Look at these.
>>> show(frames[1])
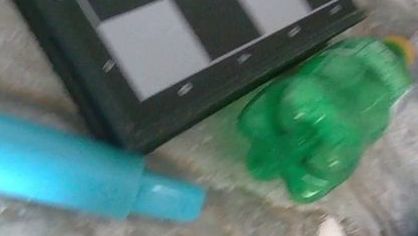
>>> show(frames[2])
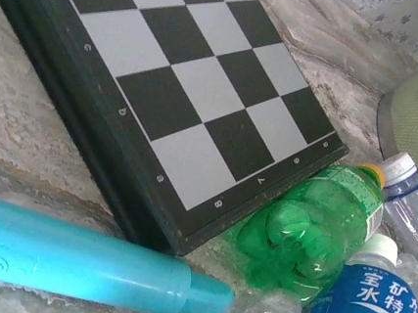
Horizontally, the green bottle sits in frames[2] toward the right.
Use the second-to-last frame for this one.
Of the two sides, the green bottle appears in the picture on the right.
